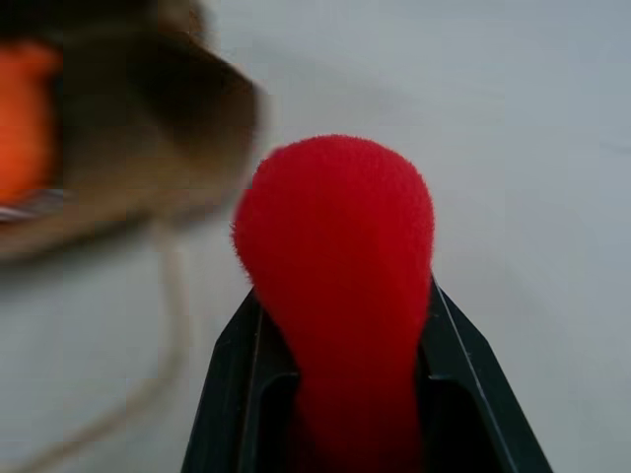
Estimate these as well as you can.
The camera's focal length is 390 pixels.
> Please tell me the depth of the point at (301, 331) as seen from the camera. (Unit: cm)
I'd say 6.0 centimetres.
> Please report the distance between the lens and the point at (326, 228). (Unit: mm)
The camera is 57 millimetres from the point at (326, 228).
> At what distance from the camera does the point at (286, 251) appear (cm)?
5.9 centimetres.
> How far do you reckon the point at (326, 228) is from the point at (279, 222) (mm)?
It's about 8 millimetres.
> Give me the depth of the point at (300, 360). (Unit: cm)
It's about 6.1 centimetres away.
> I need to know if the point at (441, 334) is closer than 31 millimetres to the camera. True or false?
false
